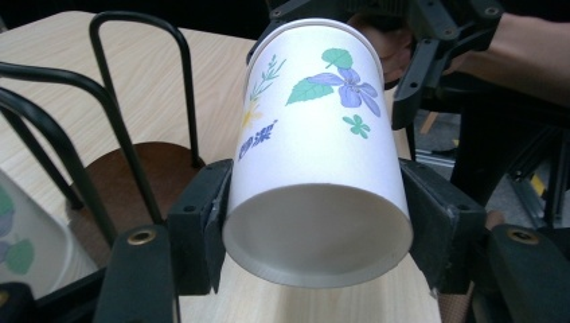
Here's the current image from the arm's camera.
Please report the distance between the lens and the spot at pixel (300, 54). No need to be exact. Tell me briefly. 9 centimetres or so.
Let me check the distance from the spot at pixel (300, 54) to the spot at pixel (184, 273). No need to be exact. Tell me briefly. 7 centimetres or so.
Camera distance of the spot at pixel (155, 183)? No need to be exact. Tell me briefly. Looks like 24 centimetres.
How far is the spot at pixel (73, 51) to the spot at pixel (394, 203)? No need to be exact. Tell me briefly. 51 centimetres
Say the depth of the spot at pixel (426, 74). No need to be exact. Tell me briefly. 13 centimetres from the camera.
Which has more distance from the camera: the spot at pixel (394, 203) or the spot at pixel (73, 51)? Tell me briefly. I think the spot at pixel (73, 51).
Tell me the distance between the spot at pixel (409, 198) and the spot at pixel (426, 74). No need to be exact. Tell me briefly. Around 8 centimetres, point to point.
From this vantage point, how far off is the spot at pixel (184, 273)? No need to be exact. Tell me briefly. 7 centimetres, roughly.
